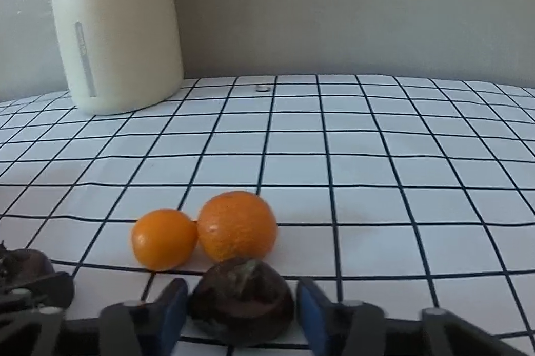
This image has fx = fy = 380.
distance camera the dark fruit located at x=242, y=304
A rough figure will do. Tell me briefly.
About 13 centimetres.
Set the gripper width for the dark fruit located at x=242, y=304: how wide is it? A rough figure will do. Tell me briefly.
About 4 centimetres, judging by the image.
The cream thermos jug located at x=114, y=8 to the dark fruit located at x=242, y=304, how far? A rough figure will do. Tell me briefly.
About 31 centimetres apart.
